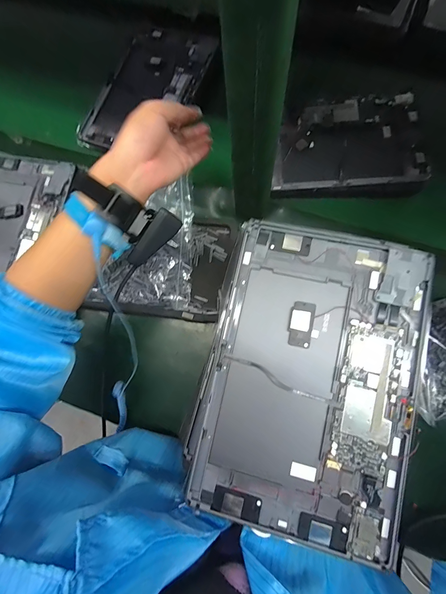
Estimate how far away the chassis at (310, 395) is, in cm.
24.1
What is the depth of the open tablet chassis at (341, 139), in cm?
43.2
